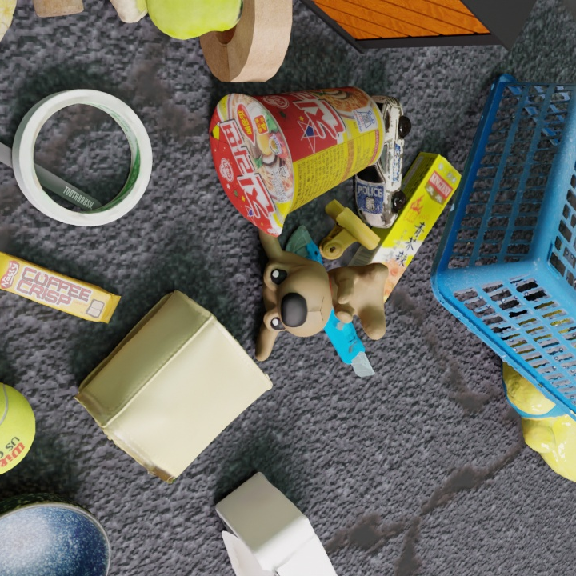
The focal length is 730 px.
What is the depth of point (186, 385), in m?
0.530
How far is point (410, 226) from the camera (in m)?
0.665
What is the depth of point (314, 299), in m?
0.546
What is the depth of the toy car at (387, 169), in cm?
63.2
